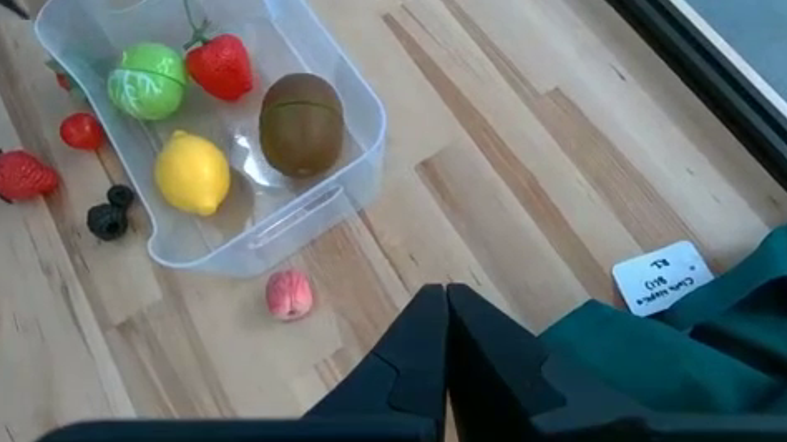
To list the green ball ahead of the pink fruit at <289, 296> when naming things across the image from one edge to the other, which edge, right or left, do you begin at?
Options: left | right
left
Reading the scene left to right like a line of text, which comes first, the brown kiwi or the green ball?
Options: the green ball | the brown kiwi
the green ball
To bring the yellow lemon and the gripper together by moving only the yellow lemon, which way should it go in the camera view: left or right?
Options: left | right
right
